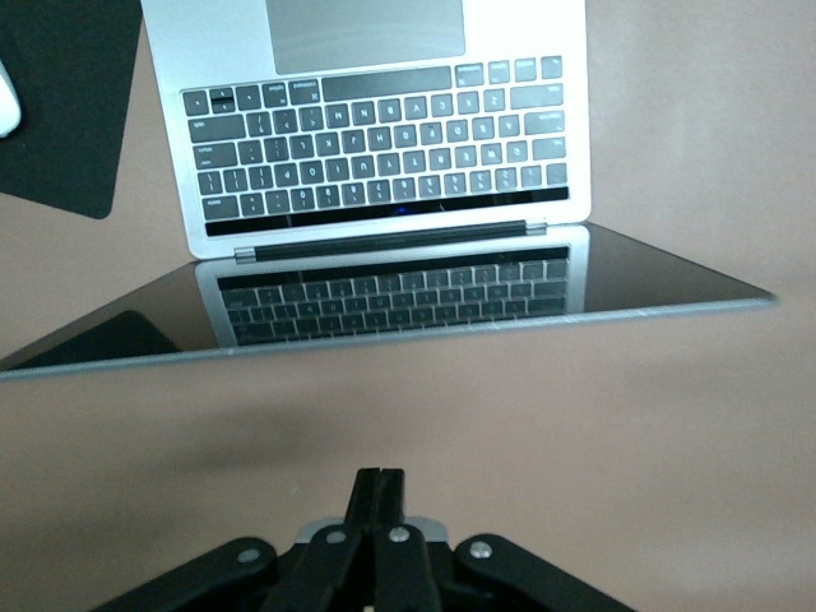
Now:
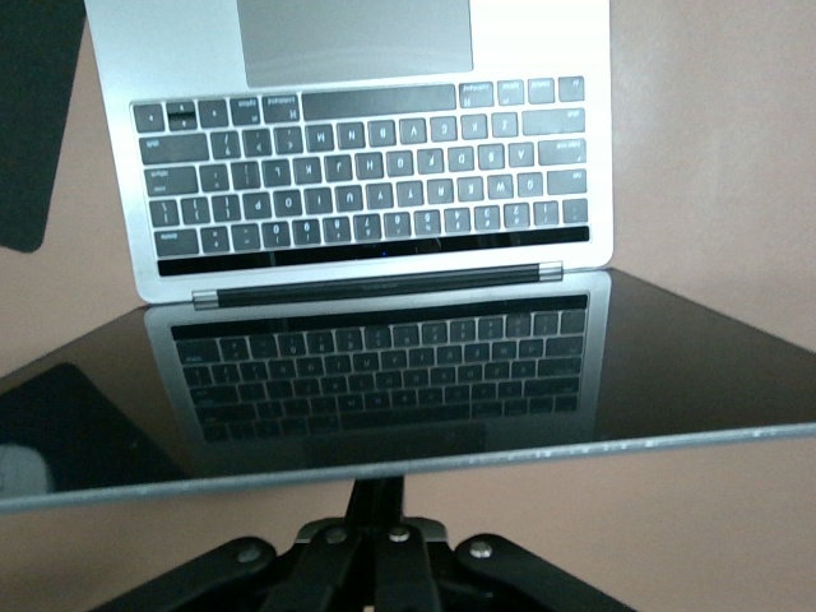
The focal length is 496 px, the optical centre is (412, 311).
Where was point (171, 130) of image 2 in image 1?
[214, 113]
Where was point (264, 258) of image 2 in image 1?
[293, 219]
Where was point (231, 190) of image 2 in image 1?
[264, 162]
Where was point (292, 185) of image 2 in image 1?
[315, 157]
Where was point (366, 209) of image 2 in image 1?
[377, 176]
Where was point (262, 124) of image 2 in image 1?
[288, 105]
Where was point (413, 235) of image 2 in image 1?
[418, 197]
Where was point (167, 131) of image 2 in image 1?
[211, 114]
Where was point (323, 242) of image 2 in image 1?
[342, 205]
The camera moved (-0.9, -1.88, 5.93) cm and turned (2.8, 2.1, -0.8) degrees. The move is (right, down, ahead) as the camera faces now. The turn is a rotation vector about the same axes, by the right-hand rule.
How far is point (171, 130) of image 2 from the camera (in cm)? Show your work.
Same point in image 1: (214, 113)
Lens distortion: small
With the camera's turn undone = (214, 113) rotated by (-2.8, -2.1, 0.8) degrees = (199, 135)
Parallax in x = 199 - 171 = 28 px
Pixels from centre = 199 - 412 = -213 px
Depth = (focal length * move right - pixels from centre * move ahead) / parallax = (496 * (-0.9) - (-213) * 5.93) / 28 = (-446.4 - (-1263.09)) / 28 = 816.69 / 28 = 29.2 cm
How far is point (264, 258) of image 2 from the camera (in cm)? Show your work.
Same point in image 1: (293, 219)
Lens distortion: small
With the camera's turn undone = (293, 219) rotated by (-2.8, -2.1, 0.8) degrees = (276, 241)
Parallax in y = 241 - 258 = -17 px
Pixels from centre = 241 - 311 = -70 px
Depth = (focal length * move down - pixels from centre * move ahead) / parallax = (496 * (-1.88) - (-70) * 5.93) / (-17) = (-932.48 - (-415.1)) / (-17) = -517.38 / (-17) = 30.4 cm
